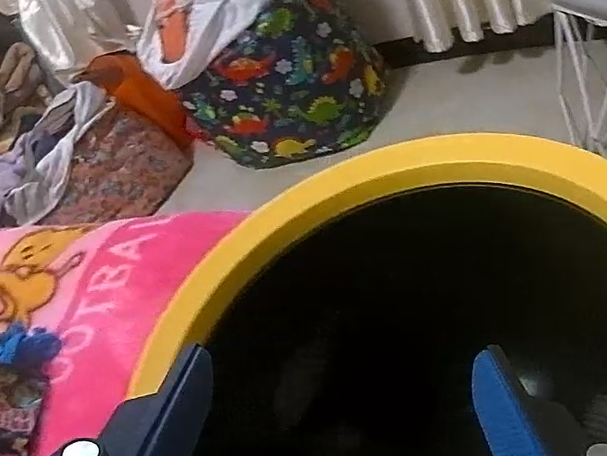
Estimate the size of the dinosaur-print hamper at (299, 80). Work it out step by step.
Real size ≈ 49.5 cm
Opposite edges: (235, 160), (350, 17)
Size in pixels = √((350 − 235)² + (160 − 17)²) = 184 px
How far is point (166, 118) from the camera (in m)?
1.629
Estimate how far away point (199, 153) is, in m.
1.670
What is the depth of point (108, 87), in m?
1.479
